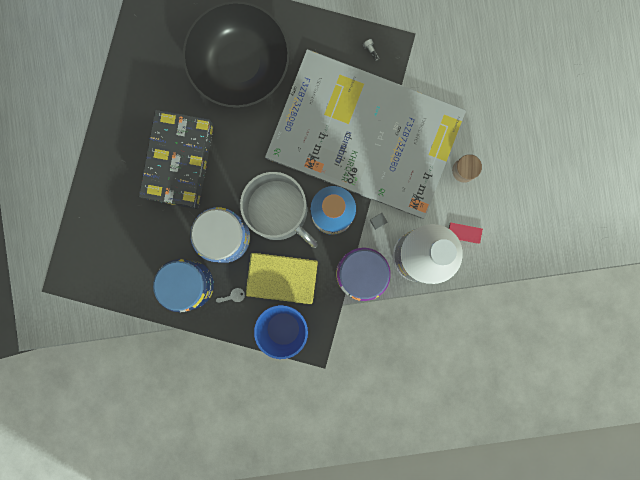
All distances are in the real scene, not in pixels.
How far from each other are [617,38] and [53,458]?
1397 millimetres

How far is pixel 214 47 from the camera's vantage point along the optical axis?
1445mm

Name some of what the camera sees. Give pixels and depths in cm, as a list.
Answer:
- mug [275,207]: 144.0 cm
- jar [183,285]: 132.5 cm

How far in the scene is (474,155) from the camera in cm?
139.4

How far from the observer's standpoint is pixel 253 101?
1.404 metres

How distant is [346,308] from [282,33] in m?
0.819

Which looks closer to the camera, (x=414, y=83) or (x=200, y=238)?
(x=200, y=238)

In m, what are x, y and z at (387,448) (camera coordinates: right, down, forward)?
(0.142, 0.437, 2.075)

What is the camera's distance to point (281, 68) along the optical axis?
141.6 cm

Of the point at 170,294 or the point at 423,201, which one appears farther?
the point at 423,201

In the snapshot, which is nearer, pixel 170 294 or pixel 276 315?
pixel 170 294

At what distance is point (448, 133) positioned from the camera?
56.32 inches

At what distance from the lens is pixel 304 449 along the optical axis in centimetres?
207.5

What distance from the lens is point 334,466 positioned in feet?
6.776

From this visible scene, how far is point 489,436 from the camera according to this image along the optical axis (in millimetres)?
2075

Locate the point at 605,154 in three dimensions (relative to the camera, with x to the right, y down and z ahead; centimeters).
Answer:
(41.8, -12.5, 144.7)

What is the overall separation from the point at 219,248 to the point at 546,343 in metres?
0.993

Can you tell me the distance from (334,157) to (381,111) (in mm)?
95
